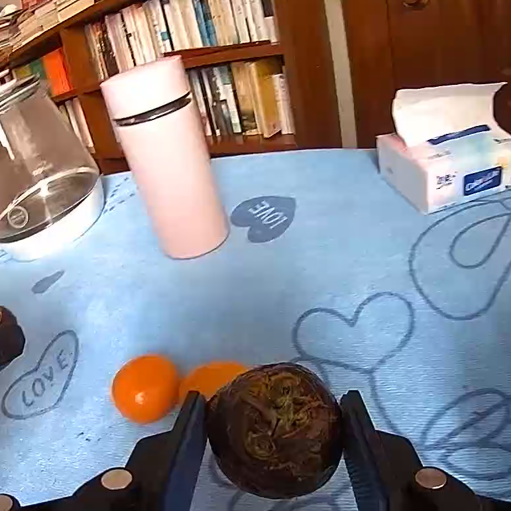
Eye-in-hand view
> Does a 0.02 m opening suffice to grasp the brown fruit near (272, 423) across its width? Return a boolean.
False
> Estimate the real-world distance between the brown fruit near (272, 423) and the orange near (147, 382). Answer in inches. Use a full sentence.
Between the brown fruit near (272, 423) and the orange near (147, 382), the distance is 4.9 in.
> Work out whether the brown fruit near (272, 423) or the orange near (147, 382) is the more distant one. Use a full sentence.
Depth comparison of the brown fruit near (272, 423) and the orange near (147, 382): the farther is the orange.
